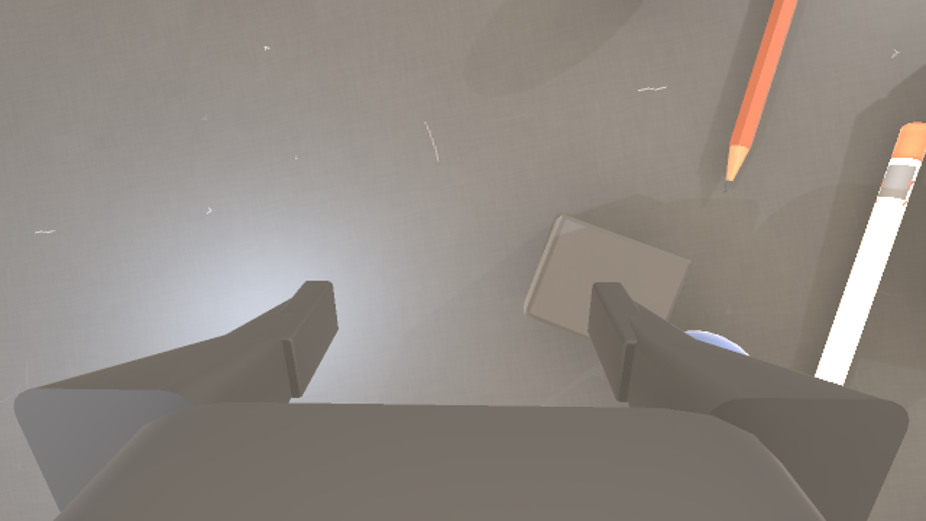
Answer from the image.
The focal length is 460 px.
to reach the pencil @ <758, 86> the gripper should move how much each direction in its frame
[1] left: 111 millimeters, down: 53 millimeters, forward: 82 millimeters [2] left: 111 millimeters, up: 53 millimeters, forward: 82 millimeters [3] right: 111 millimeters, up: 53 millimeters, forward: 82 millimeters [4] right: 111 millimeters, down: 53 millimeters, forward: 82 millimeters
3

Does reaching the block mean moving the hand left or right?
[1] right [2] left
1

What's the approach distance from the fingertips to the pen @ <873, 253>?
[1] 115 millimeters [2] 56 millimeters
2

